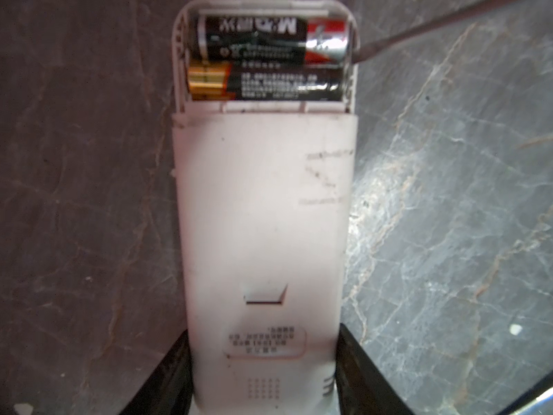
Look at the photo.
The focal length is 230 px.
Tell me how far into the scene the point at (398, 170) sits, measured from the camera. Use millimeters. About 86 mm
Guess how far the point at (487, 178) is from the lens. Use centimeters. About 8.8 cm
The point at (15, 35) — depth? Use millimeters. About 70 mm
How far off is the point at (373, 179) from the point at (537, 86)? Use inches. About 2.3 in
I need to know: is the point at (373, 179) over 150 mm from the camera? Nope
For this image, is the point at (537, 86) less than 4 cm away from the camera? Nope
